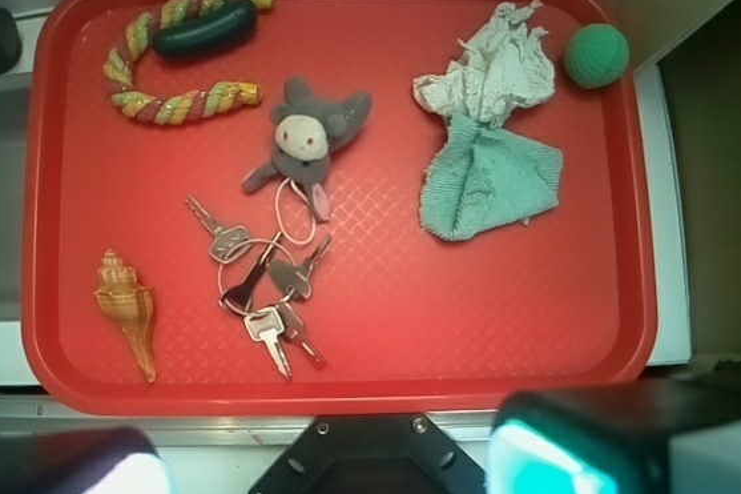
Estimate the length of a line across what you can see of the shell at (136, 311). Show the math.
Actual size ≈ 2.7 cm
Edges: (117, 324), (153, 301)
Apparent size = sqrt((153 - 117)^2 + (324 - 301)^2) = 43 px
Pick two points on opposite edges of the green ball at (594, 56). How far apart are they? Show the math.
Actual size ≈ 4.2 cm
Edges: (566, 71), (626, 40)
Apparent size = sqrt((626 - 566)^2 + (71 - 40)^2) = 68 px
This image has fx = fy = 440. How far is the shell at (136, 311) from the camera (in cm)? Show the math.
Depth = focal length * actual size / apparent size = 440 * 2.7 / 43 = 27.6 cm
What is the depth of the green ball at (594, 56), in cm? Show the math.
Depth = focal length * actual size / apparent size = 440 * 4.2 / 68 = 27.2 cm
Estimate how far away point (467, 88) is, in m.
0.279
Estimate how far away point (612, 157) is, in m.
0.292
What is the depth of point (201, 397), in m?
0.275
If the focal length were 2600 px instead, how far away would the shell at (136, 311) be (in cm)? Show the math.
Depth = focal length * actual size / apparent size = 2600 * 2.7 / 43 = 163.3 cm
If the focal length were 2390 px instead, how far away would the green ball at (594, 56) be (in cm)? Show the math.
Depth = focal length * actual size / apparent size = 2390 * 4.2 / 68 = 147.6 cm
